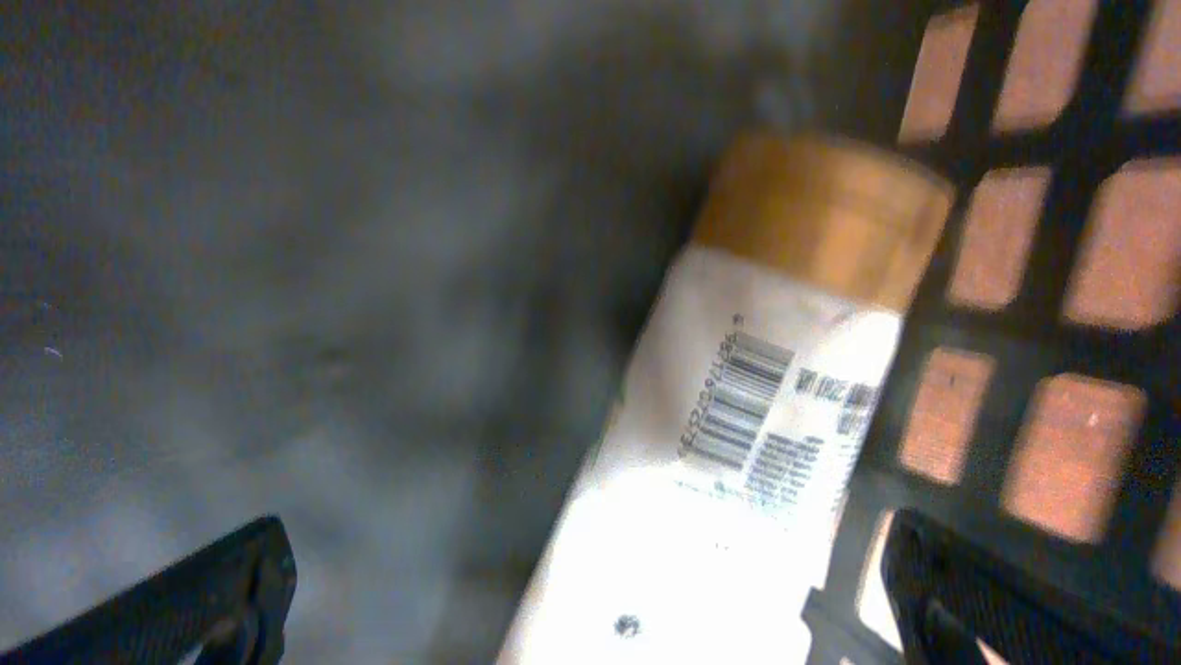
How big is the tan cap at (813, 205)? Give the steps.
True size ≈ 5.0 cm
Endpoints: (718, 170), (933, 249)
Size in pixels = √((933 − 718)² + (249 − 170)²) = 229 px
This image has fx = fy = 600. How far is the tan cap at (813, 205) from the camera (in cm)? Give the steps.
Distance = focal length × true size / size in pixels = 600 × 5.0 / 229 = 13.1 cm
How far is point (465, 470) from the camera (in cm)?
17.0
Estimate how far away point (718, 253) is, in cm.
13.4
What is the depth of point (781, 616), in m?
0.145
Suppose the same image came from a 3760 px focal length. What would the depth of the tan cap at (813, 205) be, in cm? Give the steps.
Distance = focal length × true size / size in pixels = 3760 × 5.0 / 229 = 82.1 cm
